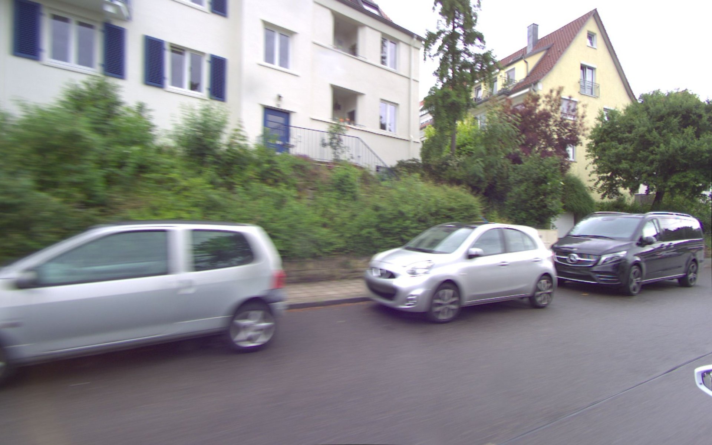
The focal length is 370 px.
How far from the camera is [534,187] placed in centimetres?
1353

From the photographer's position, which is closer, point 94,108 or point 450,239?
point 450,239

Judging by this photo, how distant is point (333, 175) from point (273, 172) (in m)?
1.60

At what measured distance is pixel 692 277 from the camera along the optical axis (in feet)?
34.2

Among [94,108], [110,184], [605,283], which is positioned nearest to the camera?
[110,184]

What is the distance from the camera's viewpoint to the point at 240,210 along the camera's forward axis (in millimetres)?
7658

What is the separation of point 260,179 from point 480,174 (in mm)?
8678

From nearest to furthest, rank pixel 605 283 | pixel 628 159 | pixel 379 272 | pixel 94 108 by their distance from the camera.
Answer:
pixel 379 272
pixel 94 108
pixel 605 283
pixel 628 159

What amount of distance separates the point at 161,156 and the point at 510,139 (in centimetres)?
1220

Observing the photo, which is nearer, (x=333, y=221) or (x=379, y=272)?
(x=379, y=272)

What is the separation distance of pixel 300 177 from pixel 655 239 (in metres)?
9.25

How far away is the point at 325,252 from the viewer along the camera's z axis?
28.6 feet

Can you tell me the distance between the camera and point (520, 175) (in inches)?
551

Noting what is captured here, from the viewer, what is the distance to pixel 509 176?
1394 cm

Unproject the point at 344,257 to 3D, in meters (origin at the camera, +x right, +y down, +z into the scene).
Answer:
(-0.35, 0.75, 8.98)

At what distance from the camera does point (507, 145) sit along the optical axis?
14236 mm

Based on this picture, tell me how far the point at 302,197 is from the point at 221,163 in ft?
7.78

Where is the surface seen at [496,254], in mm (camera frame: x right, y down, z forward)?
(2336, 484, 6202)

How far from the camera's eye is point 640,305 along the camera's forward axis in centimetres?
684

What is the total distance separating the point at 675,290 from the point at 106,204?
1240 centimetres

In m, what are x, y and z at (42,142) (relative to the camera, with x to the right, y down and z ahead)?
(-5.94, -1.49, 6.85)

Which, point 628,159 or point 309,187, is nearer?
point 309,187

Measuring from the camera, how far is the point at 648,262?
8.93 meters
